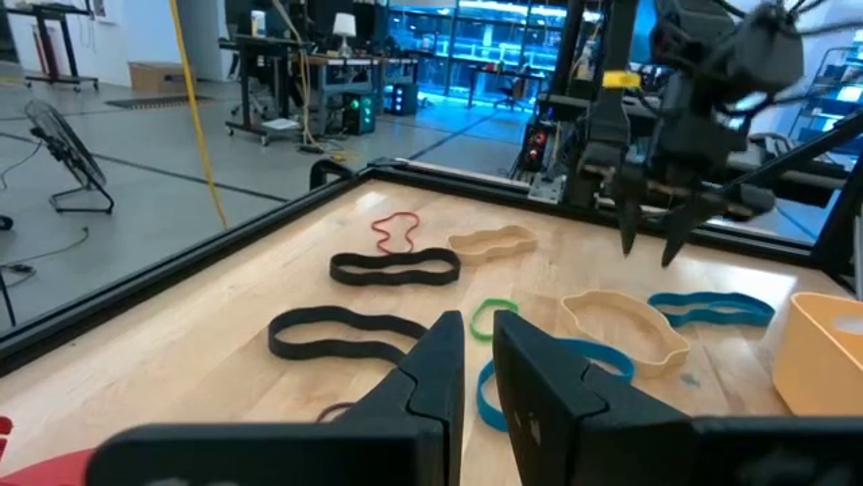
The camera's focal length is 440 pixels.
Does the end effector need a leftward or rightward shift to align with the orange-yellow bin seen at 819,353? Right.
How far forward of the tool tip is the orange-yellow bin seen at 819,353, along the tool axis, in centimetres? 17.5cm.
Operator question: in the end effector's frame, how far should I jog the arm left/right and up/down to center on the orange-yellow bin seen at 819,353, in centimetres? 27.0cm right; 12.5cm down.
